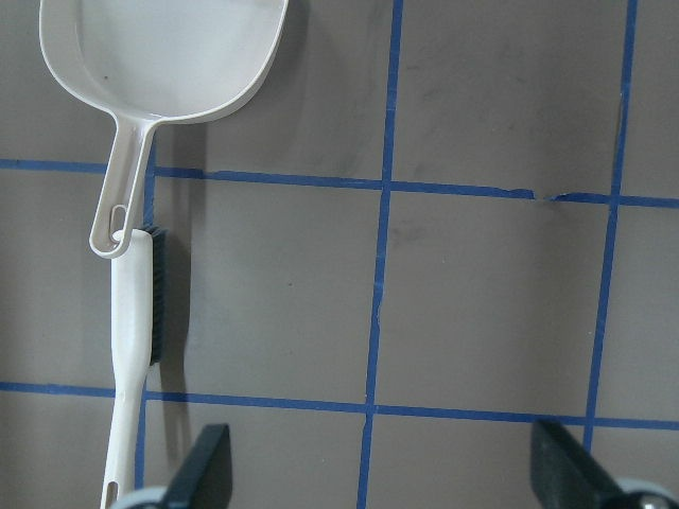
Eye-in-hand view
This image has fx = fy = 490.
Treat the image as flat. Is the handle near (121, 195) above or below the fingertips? Above
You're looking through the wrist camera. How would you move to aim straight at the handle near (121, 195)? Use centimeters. Left by 20.7 centimeters / up by 8.5 centimeters
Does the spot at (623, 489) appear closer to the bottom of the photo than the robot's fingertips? Yes
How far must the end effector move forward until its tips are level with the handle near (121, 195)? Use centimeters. About 28.1 centimeters
